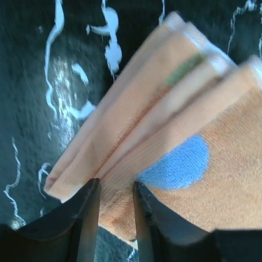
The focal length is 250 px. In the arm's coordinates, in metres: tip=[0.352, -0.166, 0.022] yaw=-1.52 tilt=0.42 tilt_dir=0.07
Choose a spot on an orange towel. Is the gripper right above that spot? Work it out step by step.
Orange towel: at (233, 172)
Going straight down, the gripper lands at: (116, 187)
Error right in the picture ≈ 0.068 m
Error up in the picture ≈ 0.013 m
Picture right, in the arm's axes = (cos(yaw), sin(yaw)) = (cos(-1.52), sin(-1.52)) = (0.051, -0.999)
Picture up, in the arm's axes = (-sin(yaw), cos(yaw)) = (0.999, 0.051)
Move = error right × picture right + error up × picture up = 0.068 × (0.051, -0.999) + 0.013 × (0.999, 0.051) = (0.016, -0.067) m
New position = tip + move = (0.352, -0.166) + (0.016, -0.067) = (0.368, -0.233) m
Distance to move = √(0.016² + (-0.067)²) = 0.069 m
Lined up (within 0.02 m)? 0.069 ≥ 0.02, so no
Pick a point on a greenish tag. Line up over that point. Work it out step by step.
Greenish tag: at (185, 69)
Going straight down, the gripper lands at: (116, 187)
Error right in the picture ≈ 0.033 m
Error up in the picture ≈ 0.068 m
Picture right, in the arm's axes = (cos(yaw), sin(yaw)) = (cos(-1.52), sin(-1.52)) = (0.051, -0.999)
Picture up, in the arm's axes = (-sin(yaw), cos(yaw)) = (0.999, 0.051)
Move = error right × picture right + error up × picture up = 0.033 × (0.051, -0.999) + 0.068 × (0.999, 0.051) = (0.070, -0.029) m
New position = tip + move = (0.352, -0.166) + (0.070, -0.029) = (0.422, -0.195) m
Distance to move = √(0.070² + (-0.029)²) = 0.076 m
Lined up before moving (within 0.02 m)? 0.076 ≥ 0.02, so no
